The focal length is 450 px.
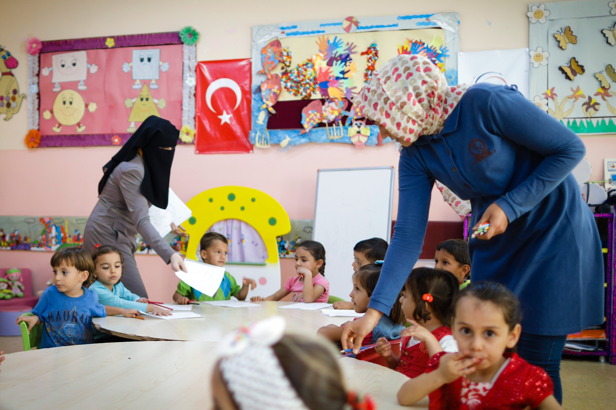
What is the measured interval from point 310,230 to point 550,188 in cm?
292

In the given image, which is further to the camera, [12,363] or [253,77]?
[253,77]

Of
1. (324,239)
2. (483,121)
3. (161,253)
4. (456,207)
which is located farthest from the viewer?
(324,239)

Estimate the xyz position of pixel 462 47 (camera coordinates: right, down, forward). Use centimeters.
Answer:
(126, -129, 364)

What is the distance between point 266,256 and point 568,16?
121 inches

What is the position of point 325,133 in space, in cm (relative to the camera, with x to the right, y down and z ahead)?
(15, -61, 382)

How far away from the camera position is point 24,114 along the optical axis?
4.35m

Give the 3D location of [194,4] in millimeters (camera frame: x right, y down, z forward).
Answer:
(-1036, -1823, 4055)

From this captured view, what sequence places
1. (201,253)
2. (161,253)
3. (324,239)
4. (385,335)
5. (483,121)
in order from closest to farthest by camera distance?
(483,121), (385,335), (161,253), (201,253), (324,239)

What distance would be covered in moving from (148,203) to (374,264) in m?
1.42

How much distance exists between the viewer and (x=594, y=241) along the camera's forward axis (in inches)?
41.3

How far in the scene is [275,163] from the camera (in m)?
3.96

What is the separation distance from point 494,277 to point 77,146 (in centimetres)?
419

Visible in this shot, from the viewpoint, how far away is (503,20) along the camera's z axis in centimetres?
360

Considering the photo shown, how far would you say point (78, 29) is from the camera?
428 cm

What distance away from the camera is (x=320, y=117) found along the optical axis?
150 inches

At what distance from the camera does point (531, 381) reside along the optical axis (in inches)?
35.6

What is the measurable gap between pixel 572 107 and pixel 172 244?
3526mm

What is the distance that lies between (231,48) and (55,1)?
74.1 inches

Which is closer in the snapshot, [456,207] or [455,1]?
[456,207]

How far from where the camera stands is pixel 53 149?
4.32m

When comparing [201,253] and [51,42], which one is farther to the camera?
[51,42]

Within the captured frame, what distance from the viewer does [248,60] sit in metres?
3.94
